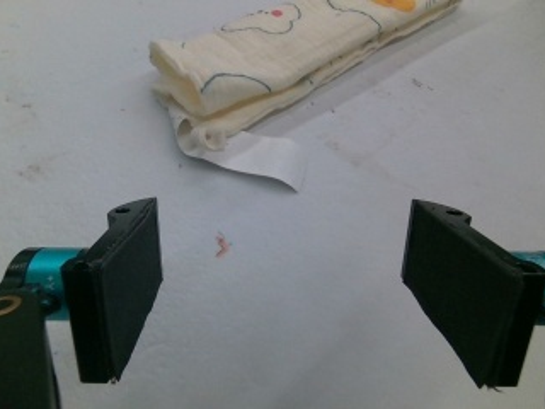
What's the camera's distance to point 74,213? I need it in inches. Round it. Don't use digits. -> Seven inches
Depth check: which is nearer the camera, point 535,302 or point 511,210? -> Point 535,302
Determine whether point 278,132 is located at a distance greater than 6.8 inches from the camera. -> Yes
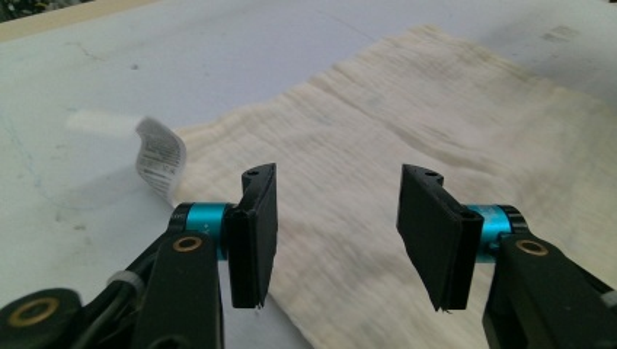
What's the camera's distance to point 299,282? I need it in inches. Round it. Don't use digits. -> Six inches
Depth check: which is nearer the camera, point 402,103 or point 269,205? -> Point 269,205
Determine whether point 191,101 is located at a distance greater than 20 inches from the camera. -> No
